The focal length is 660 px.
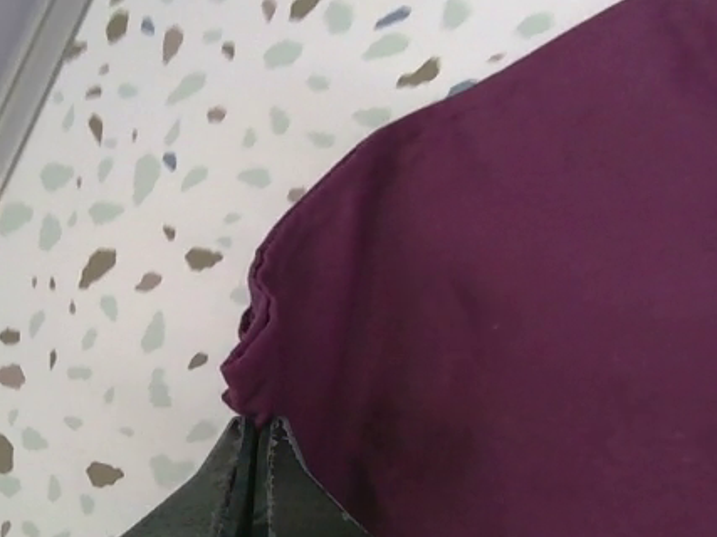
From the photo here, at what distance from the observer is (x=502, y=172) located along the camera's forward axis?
26.0 cm

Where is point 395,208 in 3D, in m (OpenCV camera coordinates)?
(0.014, -0.023, 0.268)

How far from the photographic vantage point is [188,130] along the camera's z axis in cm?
32.3

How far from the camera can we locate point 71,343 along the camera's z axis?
304 millimetres

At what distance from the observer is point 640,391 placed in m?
0.219

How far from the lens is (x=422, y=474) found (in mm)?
231

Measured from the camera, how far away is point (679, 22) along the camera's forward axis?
0.858 ft

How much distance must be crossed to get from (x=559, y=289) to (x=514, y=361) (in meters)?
0.030

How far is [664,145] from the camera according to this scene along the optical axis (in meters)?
0.246

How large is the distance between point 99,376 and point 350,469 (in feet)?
0.436

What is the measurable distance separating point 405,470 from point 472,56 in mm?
176

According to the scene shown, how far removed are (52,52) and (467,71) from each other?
0.799ft

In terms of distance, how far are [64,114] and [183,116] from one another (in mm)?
77

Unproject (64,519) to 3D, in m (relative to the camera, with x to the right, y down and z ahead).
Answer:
(-0.133, 0.113, 0.277)

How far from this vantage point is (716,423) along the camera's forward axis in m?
0.210

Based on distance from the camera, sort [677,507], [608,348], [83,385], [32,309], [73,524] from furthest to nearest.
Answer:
[32,309] → [83,385] → [73,524] → [608,348] → [677,507]

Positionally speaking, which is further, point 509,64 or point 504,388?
point 509,64

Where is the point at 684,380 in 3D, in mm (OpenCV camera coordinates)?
(104, 36, 217)

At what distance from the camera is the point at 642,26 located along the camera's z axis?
0.871ft

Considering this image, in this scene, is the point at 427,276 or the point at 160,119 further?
the point at 160,119

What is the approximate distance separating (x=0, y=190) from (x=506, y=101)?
0.269 meters

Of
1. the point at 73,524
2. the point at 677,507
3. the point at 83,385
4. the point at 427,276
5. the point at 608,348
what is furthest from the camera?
the point at 83,385

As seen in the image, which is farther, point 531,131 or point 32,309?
point 32,309
